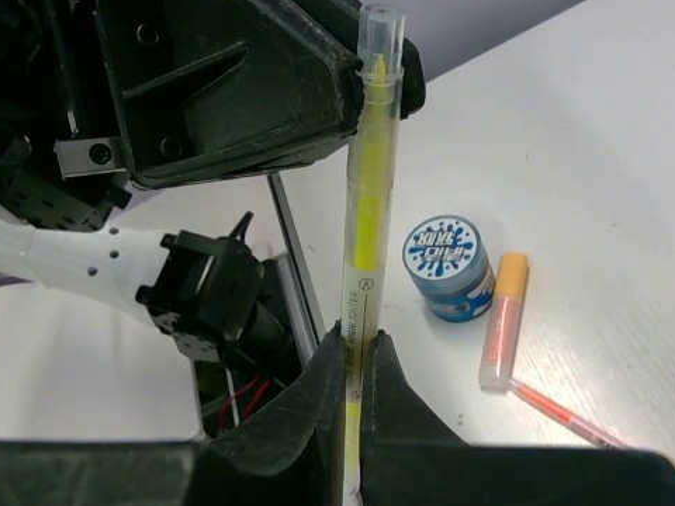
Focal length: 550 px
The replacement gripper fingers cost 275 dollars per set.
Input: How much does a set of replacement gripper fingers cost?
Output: A set of replacement gripper fingers costs 275 dollars.
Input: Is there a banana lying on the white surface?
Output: No, there is no banana on the white surface.
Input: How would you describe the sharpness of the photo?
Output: The photo is slightly soft and grainy, but the main objects are still easy to make out.
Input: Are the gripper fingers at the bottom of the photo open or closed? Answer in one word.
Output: Closed
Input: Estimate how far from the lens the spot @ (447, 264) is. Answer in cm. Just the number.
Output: 41.7
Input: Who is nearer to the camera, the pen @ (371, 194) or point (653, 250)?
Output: pen @ (371, 194)
